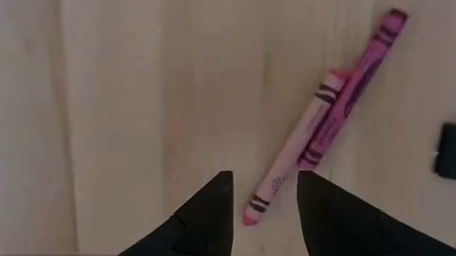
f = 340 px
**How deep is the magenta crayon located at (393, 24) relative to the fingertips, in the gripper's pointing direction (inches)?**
2.3 in

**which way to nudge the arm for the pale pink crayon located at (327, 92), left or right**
right

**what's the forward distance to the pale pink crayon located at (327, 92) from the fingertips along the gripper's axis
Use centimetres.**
5.6 cm

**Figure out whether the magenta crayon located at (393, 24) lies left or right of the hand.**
right

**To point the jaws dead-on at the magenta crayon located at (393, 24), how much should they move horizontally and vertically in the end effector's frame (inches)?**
2.3 in to the right; 1.8 in up

